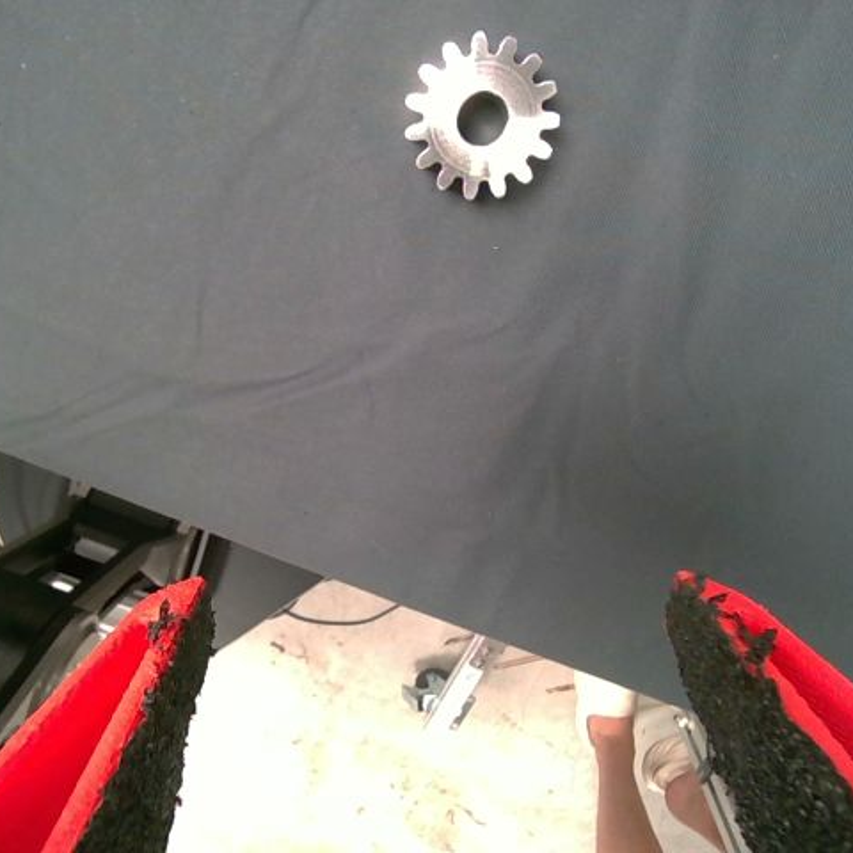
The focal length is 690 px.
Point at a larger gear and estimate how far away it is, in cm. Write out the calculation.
Location: (487, 71)
Endpoints: (433, 166), (540, 59)
Span in pixels = sqrt((540 - 433)**2 + (166 - 59)**2) = 151 px
Real span ~ 5.0 cm
Distance from the camera = focal length * real span / span in pixels = 690 * 5.0 / 151 = 22.8 cm
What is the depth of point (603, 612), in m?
0.314
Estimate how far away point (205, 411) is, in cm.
29.5
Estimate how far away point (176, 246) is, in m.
0.272
